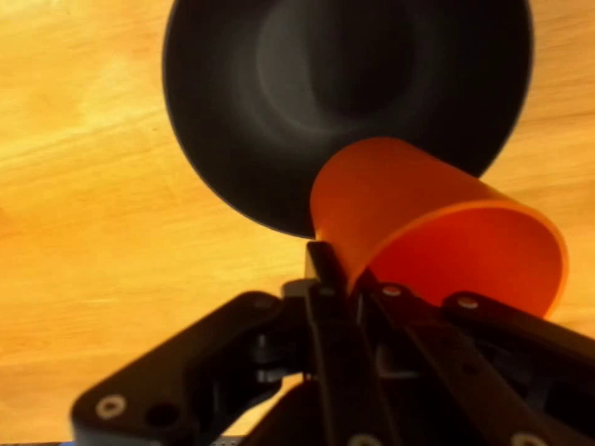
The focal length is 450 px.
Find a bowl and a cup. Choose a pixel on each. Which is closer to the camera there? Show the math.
Bowl: pixel (287, 111), depth ≈ 29.6 cm
Cup: pixel (411, 198), depth ≈ 14.6 cm
Depths: 14.6 < 29.6
Closer: cup
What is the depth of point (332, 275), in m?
0.141
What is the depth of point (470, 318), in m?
0.115
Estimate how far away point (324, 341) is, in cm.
9.7
